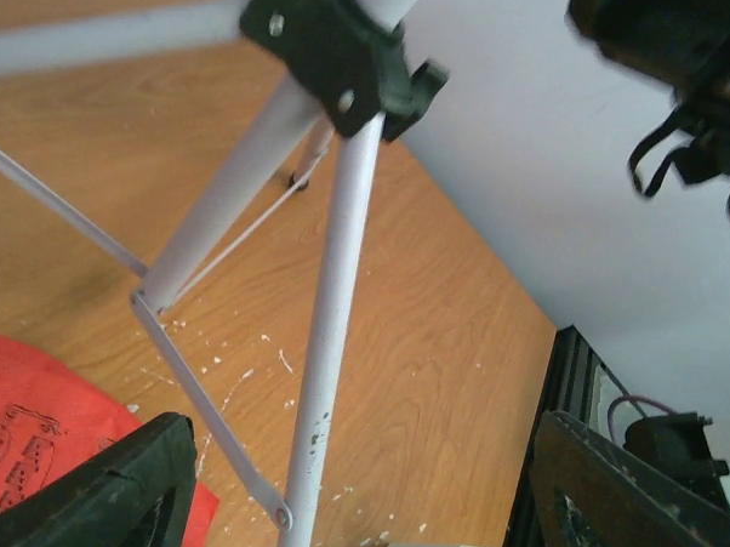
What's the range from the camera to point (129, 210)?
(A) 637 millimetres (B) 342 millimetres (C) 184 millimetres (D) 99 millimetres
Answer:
B
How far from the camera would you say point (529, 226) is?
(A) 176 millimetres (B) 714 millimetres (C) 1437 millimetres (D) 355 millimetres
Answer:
B
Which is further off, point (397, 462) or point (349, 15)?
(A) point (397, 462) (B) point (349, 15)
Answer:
A
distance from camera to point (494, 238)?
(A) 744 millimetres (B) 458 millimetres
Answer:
A
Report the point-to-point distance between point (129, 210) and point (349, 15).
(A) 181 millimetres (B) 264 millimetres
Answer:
B
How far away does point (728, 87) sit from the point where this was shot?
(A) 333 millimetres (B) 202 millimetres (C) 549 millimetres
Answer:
B
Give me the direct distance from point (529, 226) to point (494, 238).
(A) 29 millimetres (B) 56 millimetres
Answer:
B
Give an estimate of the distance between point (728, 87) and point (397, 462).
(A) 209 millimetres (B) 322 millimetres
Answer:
B
